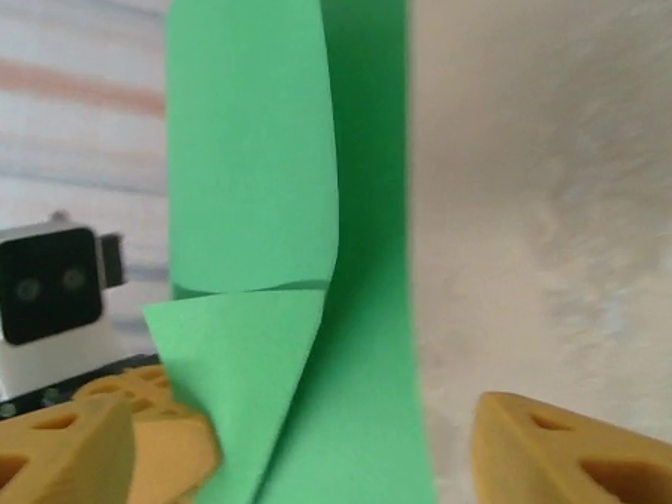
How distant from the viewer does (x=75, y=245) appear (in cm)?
22.9

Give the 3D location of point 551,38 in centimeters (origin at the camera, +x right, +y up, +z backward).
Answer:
(12.9, 12.9, -35.4)

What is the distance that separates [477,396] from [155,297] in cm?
51.7

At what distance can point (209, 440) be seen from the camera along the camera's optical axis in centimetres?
17.6

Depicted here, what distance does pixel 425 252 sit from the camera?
17.43 inches

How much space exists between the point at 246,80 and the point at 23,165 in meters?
0.645

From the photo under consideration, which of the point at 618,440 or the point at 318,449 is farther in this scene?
the point at 318,449

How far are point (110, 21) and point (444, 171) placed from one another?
517 millimetres

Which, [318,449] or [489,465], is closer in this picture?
[489,465]

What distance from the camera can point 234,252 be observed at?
162 millimetres

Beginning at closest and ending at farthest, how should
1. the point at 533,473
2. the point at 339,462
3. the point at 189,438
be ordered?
the point at 533,473
the point at 339,462
the point at 189,438

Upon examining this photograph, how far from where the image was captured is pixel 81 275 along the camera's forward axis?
0.231 meters

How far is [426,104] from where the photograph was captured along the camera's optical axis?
1.487 feet

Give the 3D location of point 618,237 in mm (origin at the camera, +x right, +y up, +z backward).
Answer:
(144, 8, -310)

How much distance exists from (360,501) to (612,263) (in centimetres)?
21.9

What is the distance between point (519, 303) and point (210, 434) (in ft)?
0.785

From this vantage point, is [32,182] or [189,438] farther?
[32,182]

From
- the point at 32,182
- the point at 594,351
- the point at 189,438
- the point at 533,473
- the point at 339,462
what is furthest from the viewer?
the point at 32,182

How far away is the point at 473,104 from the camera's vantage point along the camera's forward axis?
40.8 cm

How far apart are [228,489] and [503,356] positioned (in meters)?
0.236

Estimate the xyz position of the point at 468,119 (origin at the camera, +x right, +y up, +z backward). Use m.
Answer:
(0.092, 0.093, -0.412)

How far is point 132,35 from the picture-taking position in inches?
28.63

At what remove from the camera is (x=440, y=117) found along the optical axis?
44.0 centimetres
